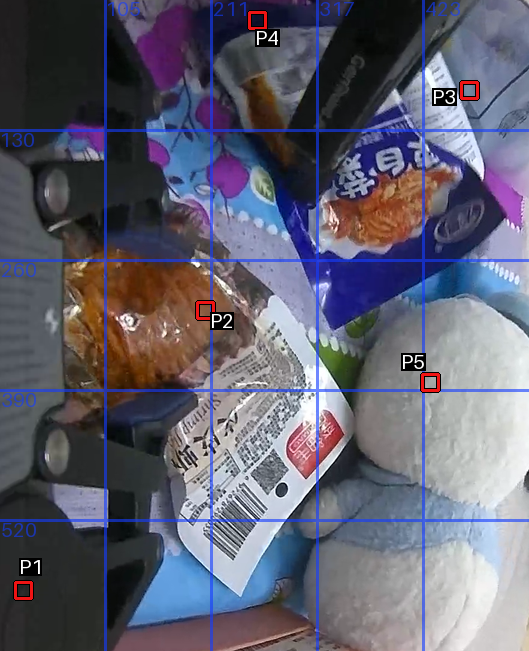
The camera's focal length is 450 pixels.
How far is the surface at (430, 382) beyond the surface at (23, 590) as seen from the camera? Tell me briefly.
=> by 0.17 m
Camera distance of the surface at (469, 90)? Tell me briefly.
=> About 0.24 m from the camera.
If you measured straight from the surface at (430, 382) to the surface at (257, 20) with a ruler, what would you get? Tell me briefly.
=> It comes to 0.19 m.
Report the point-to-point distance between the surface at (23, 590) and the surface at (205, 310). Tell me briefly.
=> roughly 0.11 m
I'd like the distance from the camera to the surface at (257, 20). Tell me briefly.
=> Close to 0.17 m.
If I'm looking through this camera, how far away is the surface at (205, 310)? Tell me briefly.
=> It's about 0.15 m away.
